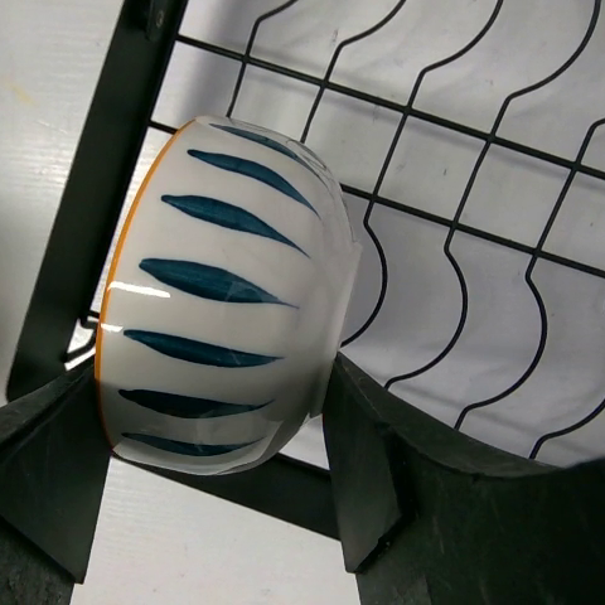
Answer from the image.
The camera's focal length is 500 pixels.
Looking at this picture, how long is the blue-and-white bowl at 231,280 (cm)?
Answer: 9.0 cm
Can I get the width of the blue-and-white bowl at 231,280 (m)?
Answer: 0.056 m
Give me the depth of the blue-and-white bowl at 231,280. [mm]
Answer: 106 mm
